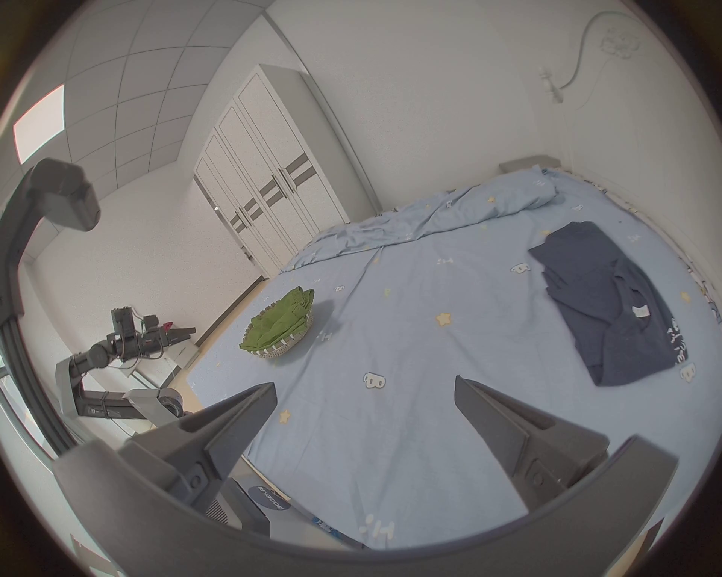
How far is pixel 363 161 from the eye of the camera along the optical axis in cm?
162.9

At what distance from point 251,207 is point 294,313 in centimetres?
188.5

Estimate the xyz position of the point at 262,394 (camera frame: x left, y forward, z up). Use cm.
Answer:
(4.4, 7.5, -4.7)

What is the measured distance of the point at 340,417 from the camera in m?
0.34

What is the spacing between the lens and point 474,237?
1.961ft

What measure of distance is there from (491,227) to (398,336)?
1.723 ft

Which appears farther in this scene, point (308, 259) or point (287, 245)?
point (287, 245)

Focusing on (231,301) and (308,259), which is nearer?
(308,259)

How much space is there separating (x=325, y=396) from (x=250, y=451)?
9.34 inches

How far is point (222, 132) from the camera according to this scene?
128.7cm

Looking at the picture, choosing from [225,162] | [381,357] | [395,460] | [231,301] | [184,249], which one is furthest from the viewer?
[231,301]

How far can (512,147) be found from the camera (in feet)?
3.48

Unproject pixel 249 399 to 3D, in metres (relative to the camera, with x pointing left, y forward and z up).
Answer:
(0.046, 0.067, -0.045)

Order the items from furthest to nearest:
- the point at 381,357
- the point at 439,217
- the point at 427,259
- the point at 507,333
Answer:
the point at 439,217
the point at 427,259
the point at 381,357
the point at 507,333

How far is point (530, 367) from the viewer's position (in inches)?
9.41

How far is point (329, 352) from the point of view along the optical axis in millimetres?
497

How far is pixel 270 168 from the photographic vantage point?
4.693 ft

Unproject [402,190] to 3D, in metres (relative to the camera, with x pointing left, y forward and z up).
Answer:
(-0.400, 1.691, 0.928)

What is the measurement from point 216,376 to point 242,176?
182.6 centimetres

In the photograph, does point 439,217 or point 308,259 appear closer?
point 439,217

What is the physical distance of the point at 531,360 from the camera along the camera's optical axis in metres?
0.24

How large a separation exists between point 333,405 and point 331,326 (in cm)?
25.6

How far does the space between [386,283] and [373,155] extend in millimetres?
1516
